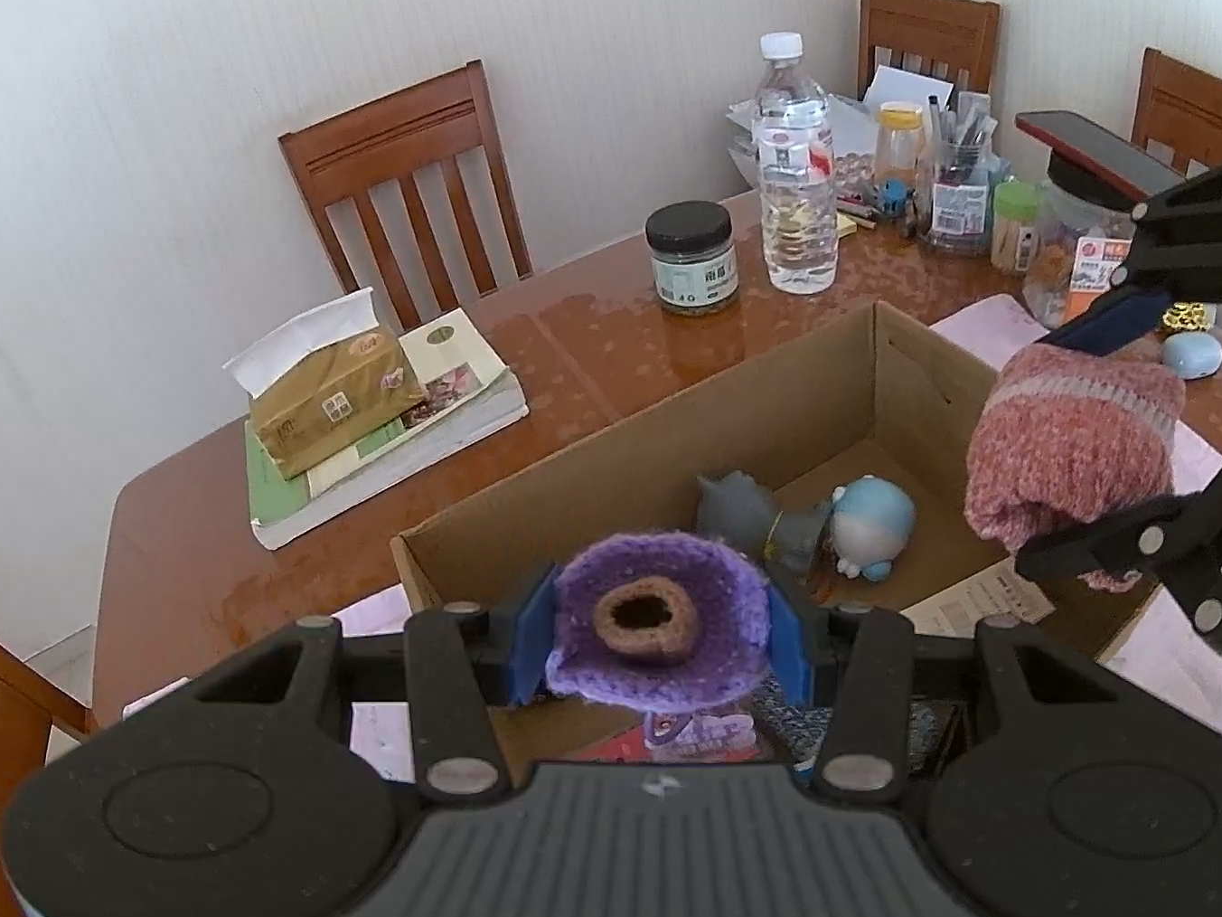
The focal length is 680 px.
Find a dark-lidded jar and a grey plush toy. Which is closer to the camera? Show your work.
Dark-lidded jar: pixel (690, 235), depth ≈ 51.5 cm
Grey plush toy: pixel (740, 513), depth ≈ 34.4 cm
Compare the depths: 34.4 < 51.5
Closer: grey plush toy
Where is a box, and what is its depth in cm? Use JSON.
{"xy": [349, 386], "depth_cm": 45.1}
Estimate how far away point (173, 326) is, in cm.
103.6
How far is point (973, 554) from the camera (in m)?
0.349
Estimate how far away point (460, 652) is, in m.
0.087
